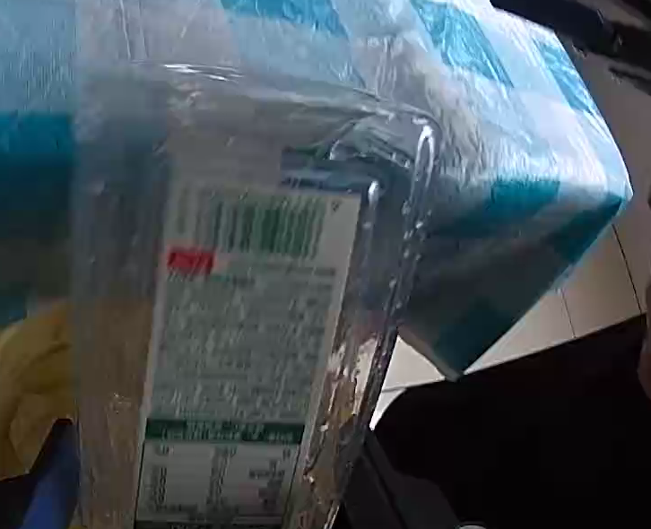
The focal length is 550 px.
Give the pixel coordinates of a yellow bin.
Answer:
(22, 390)

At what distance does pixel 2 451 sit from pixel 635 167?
4.815ft

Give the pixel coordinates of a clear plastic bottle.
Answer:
[247,318]

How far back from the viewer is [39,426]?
0.41m

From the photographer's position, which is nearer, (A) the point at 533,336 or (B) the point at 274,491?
(B) the point at 274,491

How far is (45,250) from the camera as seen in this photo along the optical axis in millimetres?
160

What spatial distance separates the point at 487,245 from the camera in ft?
0.96

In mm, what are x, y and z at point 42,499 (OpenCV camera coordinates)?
(-48, 41, 81)

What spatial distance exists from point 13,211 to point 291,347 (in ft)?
0.31

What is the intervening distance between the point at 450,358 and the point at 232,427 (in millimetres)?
319

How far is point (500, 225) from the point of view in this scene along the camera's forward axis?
0.27 metres

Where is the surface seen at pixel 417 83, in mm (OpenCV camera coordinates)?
(40, -73, 217)

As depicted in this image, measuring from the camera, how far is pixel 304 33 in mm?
194

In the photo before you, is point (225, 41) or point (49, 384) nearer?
point (225, 41)

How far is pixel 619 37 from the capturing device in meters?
0.19

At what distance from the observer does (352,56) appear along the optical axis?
202mm

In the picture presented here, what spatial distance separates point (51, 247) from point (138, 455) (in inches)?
3.90

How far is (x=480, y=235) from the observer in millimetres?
272

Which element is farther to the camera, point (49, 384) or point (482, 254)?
point (49, 384)
